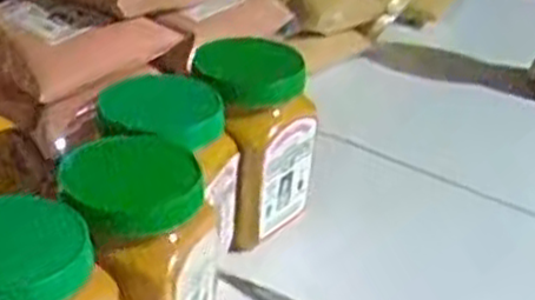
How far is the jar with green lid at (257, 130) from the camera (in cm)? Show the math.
Edges: (219, 39), (263, 240)
Actual size ≈ 12.0 cm
Size in pixels = √((263 - 219)² + (240 - 39)²) = 206 px
Focal length ≈ 850 px
Distance from the camera = focal length × actual size / size in pixels = 850 × 12.0 / 206 = 49.5 cm
